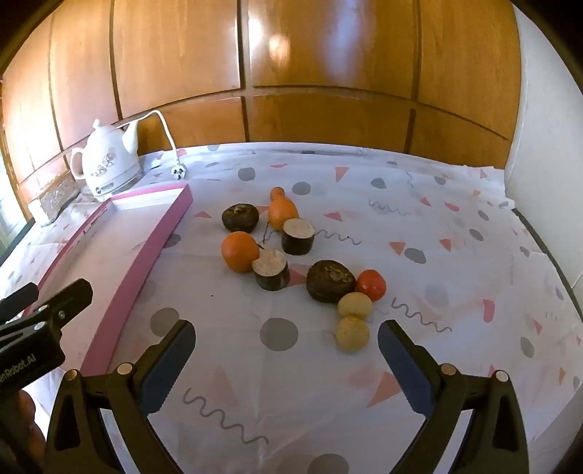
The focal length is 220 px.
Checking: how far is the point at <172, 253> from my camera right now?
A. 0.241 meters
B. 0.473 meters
A

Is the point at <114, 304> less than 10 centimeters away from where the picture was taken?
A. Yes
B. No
B

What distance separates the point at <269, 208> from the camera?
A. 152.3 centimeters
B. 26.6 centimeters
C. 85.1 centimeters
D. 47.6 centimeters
B

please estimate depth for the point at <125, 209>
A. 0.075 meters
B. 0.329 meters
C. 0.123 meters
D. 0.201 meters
B

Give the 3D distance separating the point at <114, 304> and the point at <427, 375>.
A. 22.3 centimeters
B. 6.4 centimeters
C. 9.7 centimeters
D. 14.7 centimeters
A

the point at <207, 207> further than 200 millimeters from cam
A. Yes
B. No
A

